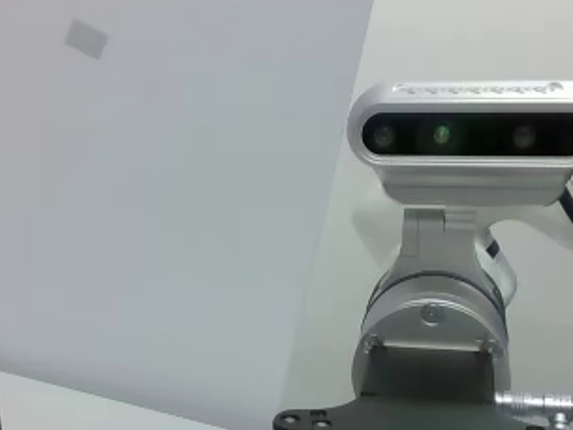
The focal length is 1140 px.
### The spot at pixel (190, 198) is less than 470 millimeters from camera, true? Answer yes or no.
no

### The spot at pixel (68, 139) is less than 400 millimeters from camera, true? Answer yes or no.
no

### The spot at pixel (487, 8) is less than 3100 millimeters from camera, true? Answer yes or no.
yes

### The spot at pixel (121, 290) is less than 2000 millimeters from camera, true? Answer yes or no.
yes

### The spot at pixel (547, 327) is less than 4000 millimeters from camera, true? Answer yes or no.
yes

### Between the spot at pixel (190, 198) and the spot at pixel (547, 327), what's the distance? No need to be exact.
about 1209 millimeters

### What's the z-distance of the spot at pixel (175, 260) from the camera? No need to be exact.
about 885 millimeters

